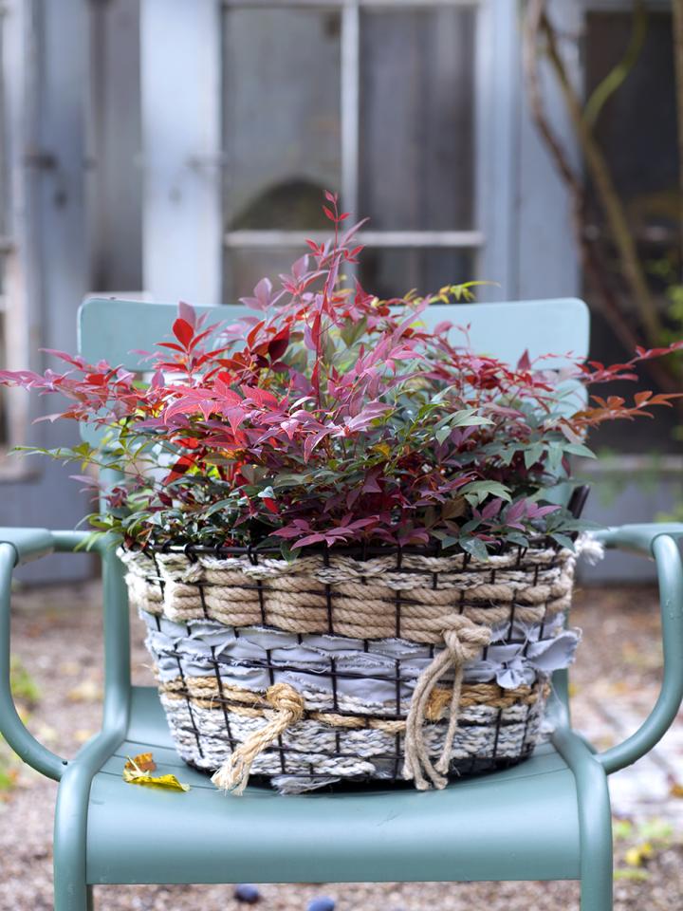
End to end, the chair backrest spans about 0.54 m.
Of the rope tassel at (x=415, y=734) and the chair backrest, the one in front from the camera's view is the rope tassel.
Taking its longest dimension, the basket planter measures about 0.35 m.
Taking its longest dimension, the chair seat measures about 0.39 m.
